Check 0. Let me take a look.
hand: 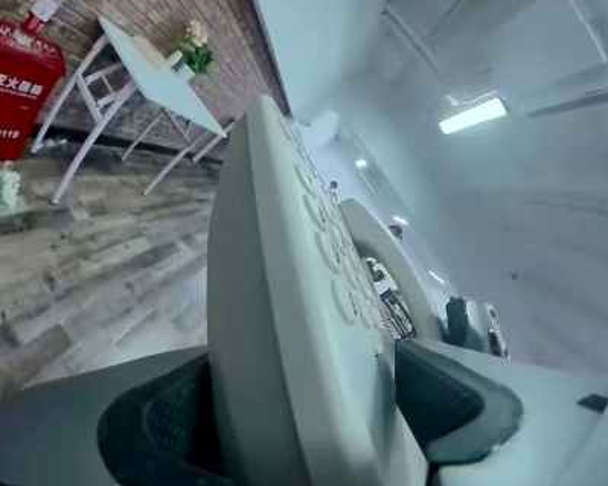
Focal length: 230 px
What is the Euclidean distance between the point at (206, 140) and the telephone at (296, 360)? 9.9 ft
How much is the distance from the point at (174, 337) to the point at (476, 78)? 10.5 ft
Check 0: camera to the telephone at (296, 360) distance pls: 0.2 ft
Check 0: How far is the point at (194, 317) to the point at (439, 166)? 13.3 ft
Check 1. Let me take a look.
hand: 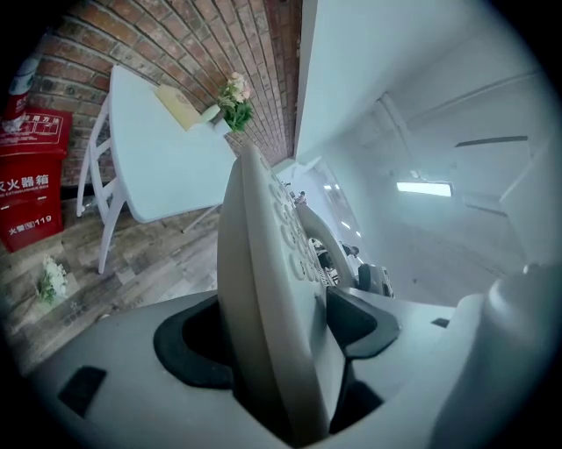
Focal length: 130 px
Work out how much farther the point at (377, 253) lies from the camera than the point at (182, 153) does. 9.5 ft
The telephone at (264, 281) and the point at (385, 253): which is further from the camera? the point at (385, 253)
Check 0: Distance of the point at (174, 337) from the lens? 3.6 ft
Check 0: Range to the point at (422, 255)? 12.3 ft
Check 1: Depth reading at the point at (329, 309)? 0.3 ft
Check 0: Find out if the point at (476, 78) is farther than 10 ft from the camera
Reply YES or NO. NO
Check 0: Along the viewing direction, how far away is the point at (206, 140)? 8.3 ft
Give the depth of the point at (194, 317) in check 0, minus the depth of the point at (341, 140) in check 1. -4.8 ft
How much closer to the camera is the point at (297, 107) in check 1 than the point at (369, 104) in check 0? 7.9 ft
